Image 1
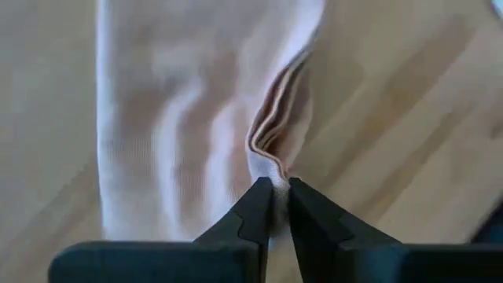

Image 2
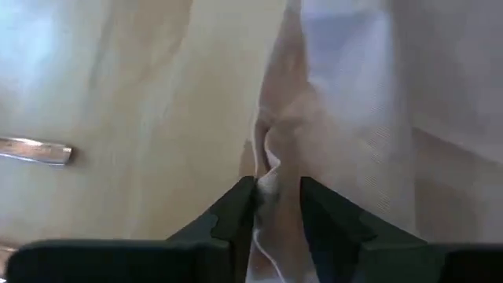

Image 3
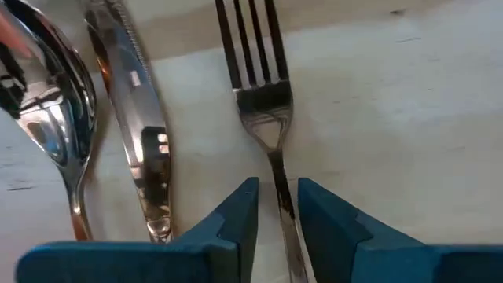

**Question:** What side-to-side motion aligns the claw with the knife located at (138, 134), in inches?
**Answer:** 2.3 inches to the left

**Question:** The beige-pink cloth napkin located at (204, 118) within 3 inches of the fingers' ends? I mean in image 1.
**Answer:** yes

